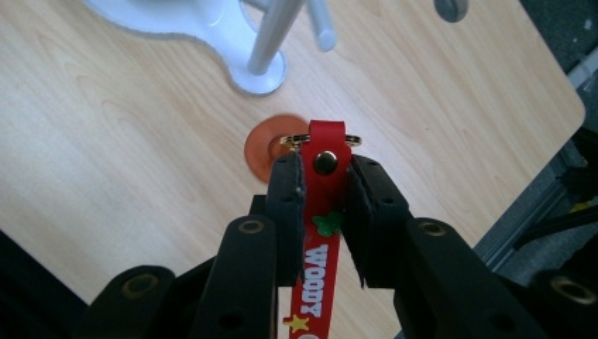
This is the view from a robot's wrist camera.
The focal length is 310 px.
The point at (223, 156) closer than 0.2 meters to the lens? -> No.
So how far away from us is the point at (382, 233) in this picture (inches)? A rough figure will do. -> It's roughly 3 inches from the lens.
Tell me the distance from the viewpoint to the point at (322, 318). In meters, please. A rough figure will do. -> 0.11 meters, roughly.
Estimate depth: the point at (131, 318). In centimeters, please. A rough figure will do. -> Around 5 centimeters.
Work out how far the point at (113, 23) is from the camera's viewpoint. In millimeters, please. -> It's about 285 millimeters away.
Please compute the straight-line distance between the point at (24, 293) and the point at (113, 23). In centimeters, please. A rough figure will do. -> About 27 centimeters.
